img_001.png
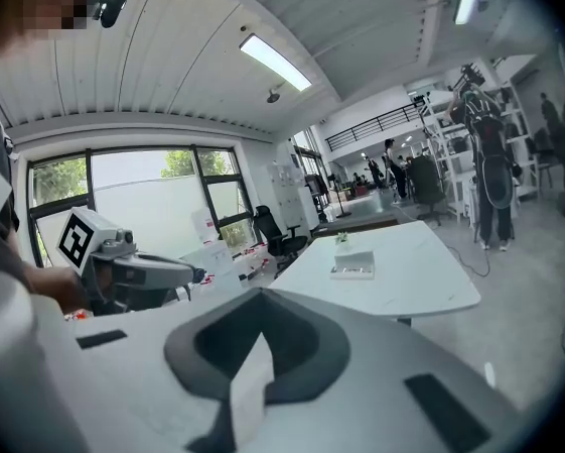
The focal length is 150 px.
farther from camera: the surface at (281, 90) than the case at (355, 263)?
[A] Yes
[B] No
A
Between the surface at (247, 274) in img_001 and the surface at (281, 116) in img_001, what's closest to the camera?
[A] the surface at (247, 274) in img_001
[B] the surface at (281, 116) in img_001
A
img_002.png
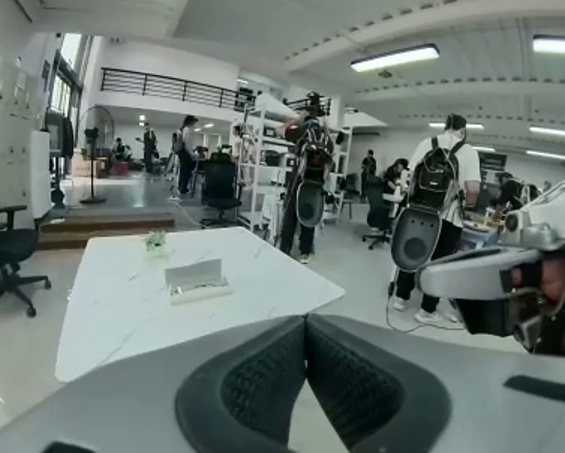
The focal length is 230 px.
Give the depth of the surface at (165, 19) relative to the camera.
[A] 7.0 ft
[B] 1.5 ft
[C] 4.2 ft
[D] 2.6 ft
A
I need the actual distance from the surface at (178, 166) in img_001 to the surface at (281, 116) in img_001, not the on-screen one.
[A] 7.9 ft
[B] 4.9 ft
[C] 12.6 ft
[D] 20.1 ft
A
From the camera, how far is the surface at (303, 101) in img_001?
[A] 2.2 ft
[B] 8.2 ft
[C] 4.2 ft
B
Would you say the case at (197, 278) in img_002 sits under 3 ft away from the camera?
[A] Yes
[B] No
A
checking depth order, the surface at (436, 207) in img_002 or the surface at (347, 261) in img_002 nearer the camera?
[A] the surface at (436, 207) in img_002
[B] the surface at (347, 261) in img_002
A
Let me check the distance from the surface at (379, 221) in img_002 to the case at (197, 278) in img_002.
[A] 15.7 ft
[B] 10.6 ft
B
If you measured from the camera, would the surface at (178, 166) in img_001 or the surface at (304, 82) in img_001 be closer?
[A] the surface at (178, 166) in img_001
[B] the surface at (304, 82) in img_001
B
